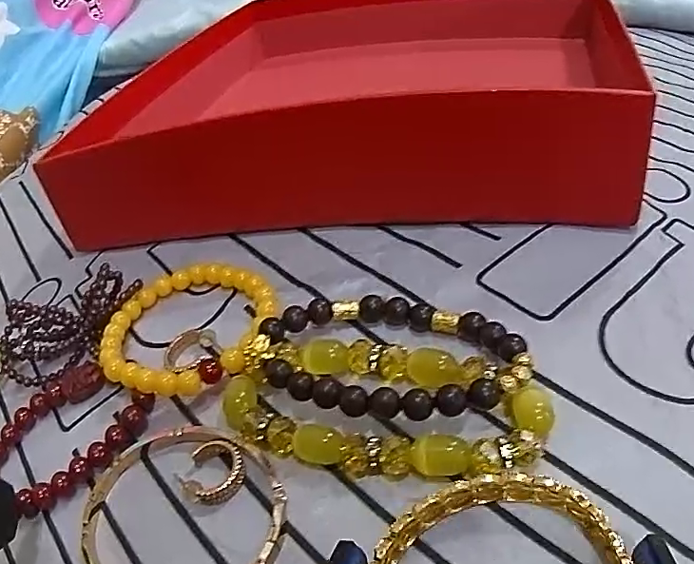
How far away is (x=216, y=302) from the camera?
0.204 metres

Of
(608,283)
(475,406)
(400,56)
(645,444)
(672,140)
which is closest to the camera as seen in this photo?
(645,444)

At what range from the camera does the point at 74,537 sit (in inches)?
5.67

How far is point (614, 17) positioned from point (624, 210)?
12.7 cm

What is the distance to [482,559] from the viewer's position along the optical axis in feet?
0.374

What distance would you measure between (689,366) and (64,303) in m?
0.234

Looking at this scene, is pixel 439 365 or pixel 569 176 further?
pixel 569 176

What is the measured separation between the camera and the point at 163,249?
24.0cm

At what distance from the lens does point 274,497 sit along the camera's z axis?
0.138 metres

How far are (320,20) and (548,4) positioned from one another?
15.4 cm

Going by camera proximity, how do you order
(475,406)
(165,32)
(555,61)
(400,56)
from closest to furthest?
(475,406), (555,61), (400,56), (165,32)

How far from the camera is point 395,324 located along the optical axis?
0.175 m

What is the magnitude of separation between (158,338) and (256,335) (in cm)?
4.4

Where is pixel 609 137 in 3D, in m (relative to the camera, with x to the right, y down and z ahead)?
(0.077, -0.048, 0.166)

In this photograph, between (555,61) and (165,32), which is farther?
(165,32)

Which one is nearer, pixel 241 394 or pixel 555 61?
pixel 241 394

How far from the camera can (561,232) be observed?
191mm

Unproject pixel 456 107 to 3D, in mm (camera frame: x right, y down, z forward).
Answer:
(31, -54, 174)

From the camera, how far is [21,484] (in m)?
0.164

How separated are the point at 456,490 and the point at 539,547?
0.075 ft

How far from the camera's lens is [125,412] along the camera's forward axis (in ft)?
0.546

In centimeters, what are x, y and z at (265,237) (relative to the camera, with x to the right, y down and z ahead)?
(-3.2, -1.8, 22.6)

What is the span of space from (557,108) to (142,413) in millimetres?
152
